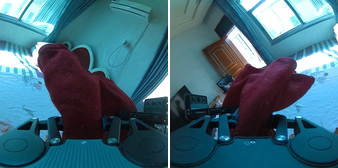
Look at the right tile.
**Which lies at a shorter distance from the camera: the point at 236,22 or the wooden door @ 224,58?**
The point at 236,22

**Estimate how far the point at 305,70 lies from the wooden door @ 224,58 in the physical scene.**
Roughly 2.11 meters

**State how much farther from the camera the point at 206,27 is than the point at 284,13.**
Roughly 0.87 meters

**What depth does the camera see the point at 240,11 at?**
Roughly 1.72 meters

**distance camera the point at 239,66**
Roughly 2.73 meters

